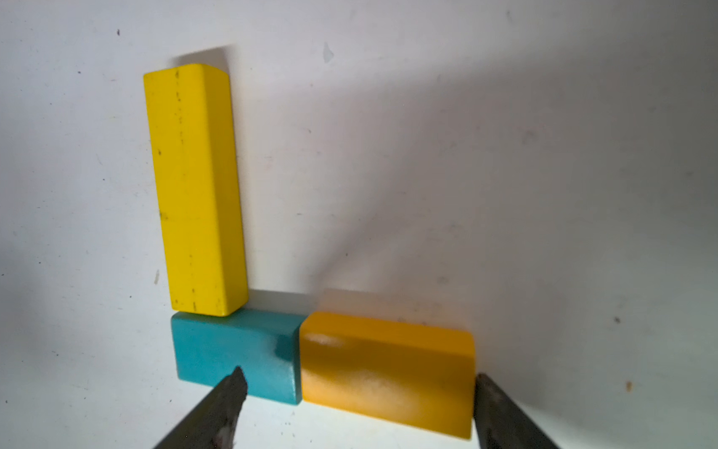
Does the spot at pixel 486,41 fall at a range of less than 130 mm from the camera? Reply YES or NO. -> YES
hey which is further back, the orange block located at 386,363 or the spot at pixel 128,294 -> spot at pixel 128,294
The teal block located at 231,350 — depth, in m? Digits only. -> 0.112
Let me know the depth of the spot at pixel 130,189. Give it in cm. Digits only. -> 13.0
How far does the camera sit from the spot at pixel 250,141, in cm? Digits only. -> 10.9
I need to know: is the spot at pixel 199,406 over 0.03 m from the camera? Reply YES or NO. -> YES
